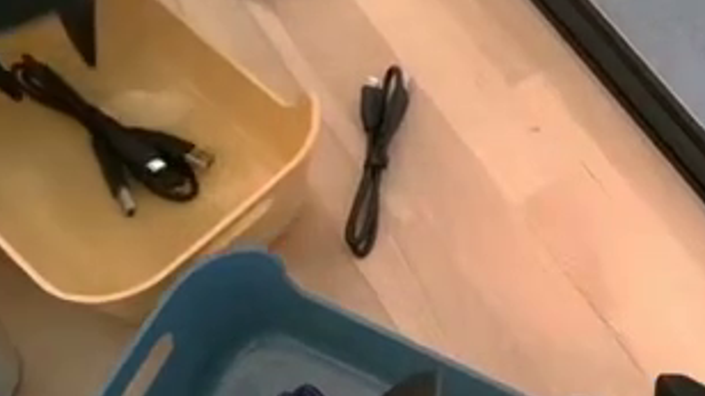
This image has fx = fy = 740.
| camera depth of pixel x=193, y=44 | 17.2 inches |
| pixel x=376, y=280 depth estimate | 15.9 inches |
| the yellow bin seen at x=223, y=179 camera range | 17.0 inches |
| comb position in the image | No comb visible |
